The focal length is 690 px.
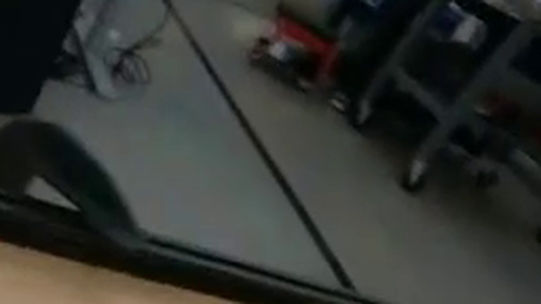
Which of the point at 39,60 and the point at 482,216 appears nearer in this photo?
the point at 39,60

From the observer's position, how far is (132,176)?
214.6cm

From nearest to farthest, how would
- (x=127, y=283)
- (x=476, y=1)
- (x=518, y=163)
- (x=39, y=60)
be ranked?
(x=127, y=283), (x=39, y=60), (x=476, y=1), (x=518, y=163)

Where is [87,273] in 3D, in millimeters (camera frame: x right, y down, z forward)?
(-99, 65, 358)

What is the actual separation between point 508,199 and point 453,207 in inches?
34.26

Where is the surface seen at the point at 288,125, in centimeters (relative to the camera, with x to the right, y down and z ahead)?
(7.0, -12.2, 348.9)

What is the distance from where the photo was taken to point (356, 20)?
4.199m

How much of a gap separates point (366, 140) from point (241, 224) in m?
1.869

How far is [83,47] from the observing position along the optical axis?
270.9 centimetres

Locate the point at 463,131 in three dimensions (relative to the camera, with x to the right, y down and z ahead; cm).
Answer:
(102.4, -9.1, 405.9)

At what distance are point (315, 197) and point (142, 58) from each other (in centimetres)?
97.5

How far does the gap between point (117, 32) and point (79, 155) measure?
2.718 m

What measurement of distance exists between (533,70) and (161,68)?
197.3 centimetres

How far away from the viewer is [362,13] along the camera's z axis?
4176 millimetres

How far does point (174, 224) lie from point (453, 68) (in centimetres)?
233.2

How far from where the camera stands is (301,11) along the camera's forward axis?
14.945ft

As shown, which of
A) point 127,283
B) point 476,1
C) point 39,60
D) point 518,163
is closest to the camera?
point 127,283

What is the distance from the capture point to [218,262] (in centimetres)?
41.7

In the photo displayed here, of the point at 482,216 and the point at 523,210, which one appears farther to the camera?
the point at 523,210

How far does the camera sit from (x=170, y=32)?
373.8 cm

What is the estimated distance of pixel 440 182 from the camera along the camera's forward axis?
405.5cm

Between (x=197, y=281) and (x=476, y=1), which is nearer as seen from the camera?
(x=197, y=281)

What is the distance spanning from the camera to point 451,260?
3.073m
